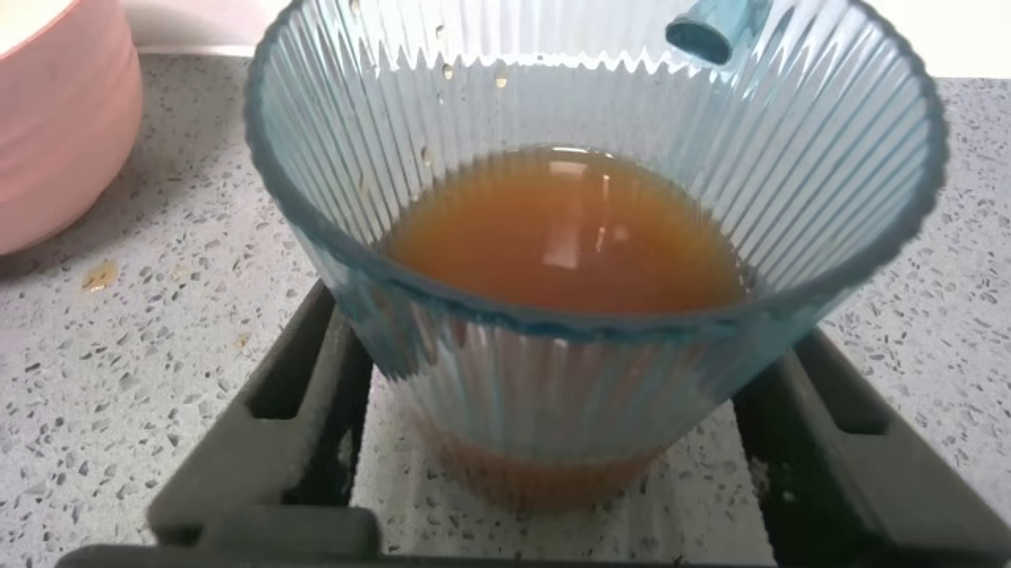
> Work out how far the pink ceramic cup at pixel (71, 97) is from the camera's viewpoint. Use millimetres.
149
